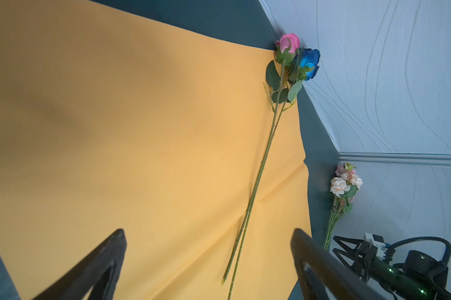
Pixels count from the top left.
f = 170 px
In the wrist camera view, aligning the jaws with the blue rose located at [310, 60] takes a move of 22.7 cm to the right and 7.9 cm up.
The z-distance from the camera to the blue rose located at [310, 60] is 37.0 cm.
